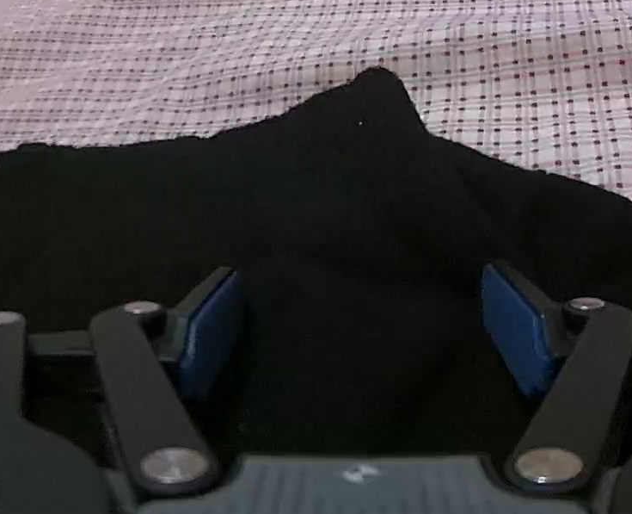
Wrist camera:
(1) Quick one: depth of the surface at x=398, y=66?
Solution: Estimated at 23.7 centimeters.
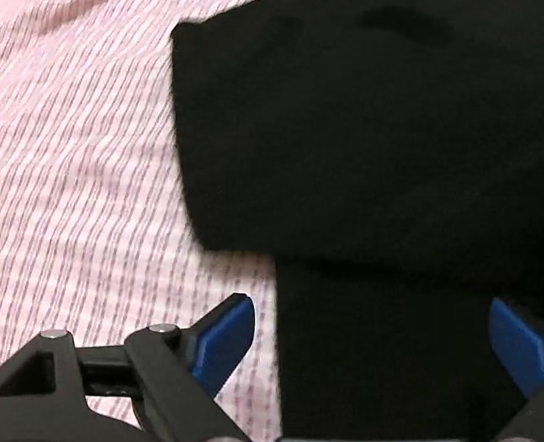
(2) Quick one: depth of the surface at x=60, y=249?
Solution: Estimated at 25.1 centimeters.
